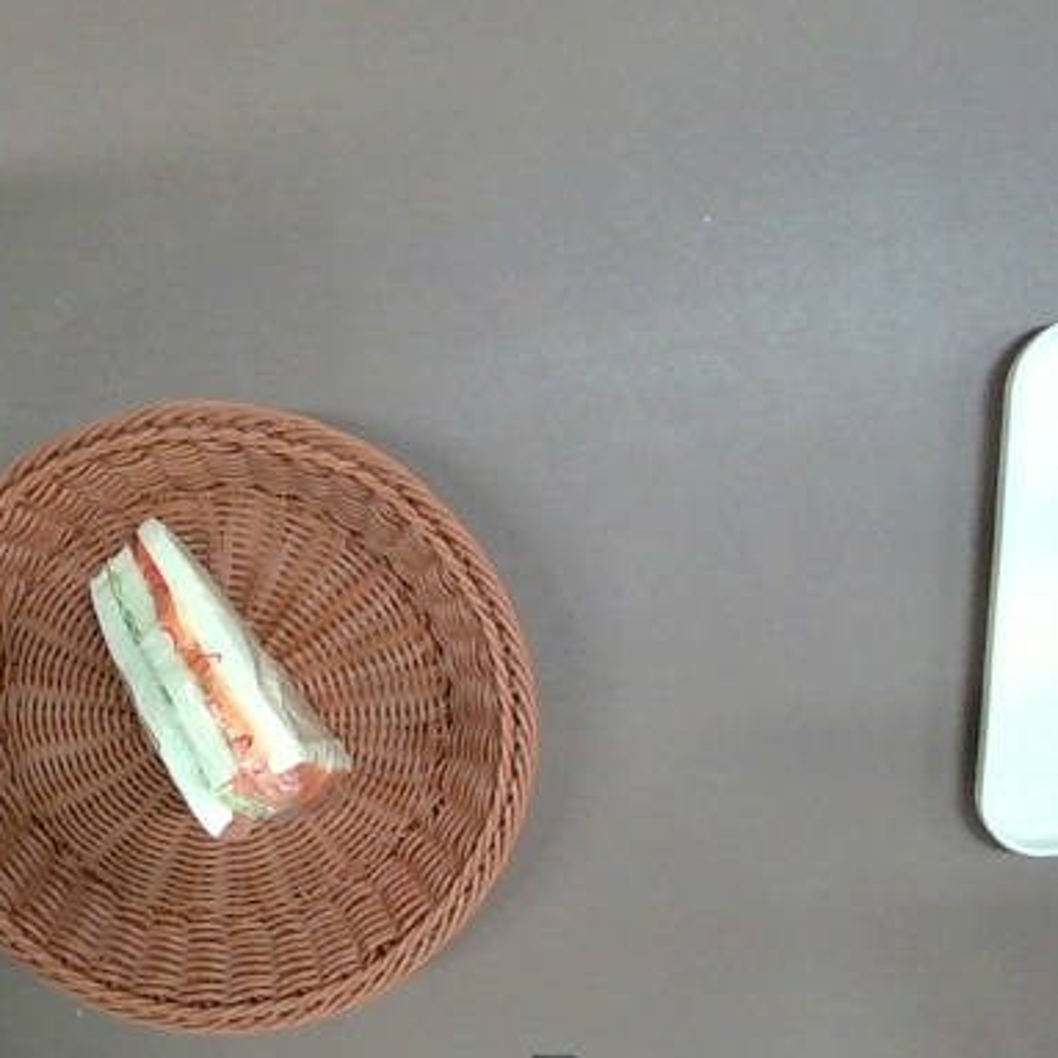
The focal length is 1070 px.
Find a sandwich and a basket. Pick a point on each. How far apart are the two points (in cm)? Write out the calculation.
Sandwich: at (211, 680), depth: about 43.3 cm
Basket: at (6, 808), depth: about 52.2 cm
Gap in the image plane: about 13.0 cm
Depth gap = 52.2 - 43.3 = 8.9 cm
Total distance = sqrt(gap in the image plane^2 + depth gap^2) = sqrt(13.0^2 + 8.9^2) = 15.8 cm
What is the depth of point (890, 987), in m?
0.564
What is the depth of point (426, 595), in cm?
50.5
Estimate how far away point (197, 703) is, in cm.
42.9
